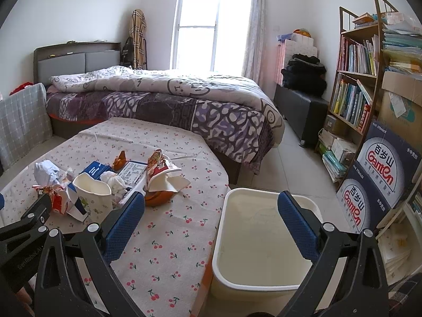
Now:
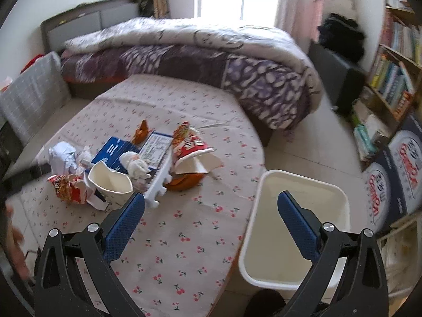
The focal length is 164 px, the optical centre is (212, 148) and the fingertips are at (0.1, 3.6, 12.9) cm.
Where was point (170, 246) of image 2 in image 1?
[143, 253]
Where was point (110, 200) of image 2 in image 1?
[89, 209]
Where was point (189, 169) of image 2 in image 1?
[161, 187]
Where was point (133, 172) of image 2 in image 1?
[112, 187]
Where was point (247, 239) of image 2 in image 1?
[218, 245]
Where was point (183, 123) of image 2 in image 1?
[156, 150]
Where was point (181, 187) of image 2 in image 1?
[154, 203]
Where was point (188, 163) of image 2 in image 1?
[160, 182]
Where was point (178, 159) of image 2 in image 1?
[151, 177]
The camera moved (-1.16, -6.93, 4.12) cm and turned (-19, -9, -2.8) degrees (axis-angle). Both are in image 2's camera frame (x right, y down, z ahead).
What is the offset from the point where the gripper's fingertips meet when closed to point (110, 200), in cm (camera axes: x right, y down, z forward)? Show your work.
In image 1: (89, 209)
Lens distortion: too large to triangulate
Depth by eye ≈ 22.2 cm
Right of the camera ≈ -16.8 cm
Down from the camera ≈ 8.6 cm
Offset = (right, down, depth) - fingertips = (-16.8, 8.6, 22.2) - (0.1, 3.6, 12.9) = (-16.9, 5.0, 9.3) cm
Is that point where the fingertips would close? no
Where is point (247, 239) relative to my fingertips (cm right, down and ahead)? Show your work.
In image 1: (218, 245)
Lens distortion: significant, but it mostly cancels in the depth
With the camera's turn undone = (218, 245) rotated by (19, 9, 2.8) degrees = (239, 183)
Shift in y = 183 - 239 = -56 px
Pixels from centre = 183 - 148 = 35 px
Depth = (focal length × move down - pixels from centre × move ahead) / shift = (164 × (-6.93) - 35 × 4.12) / (-56) = (-1136.52 - 144.2) / (-56) = -1280.72 / (-56) = 22.9 cm
Right of the camera ≈ 5.7 cm
Down from the camera ≈ 14.6 cm
Offset = (right, down, depth) - fingertips = (5.7, 14.6, 22.9) - (0.1, 3.6, 12.9) = (5.6, 11.0, 10.0) cm
Is that point where the fingertips would close? no
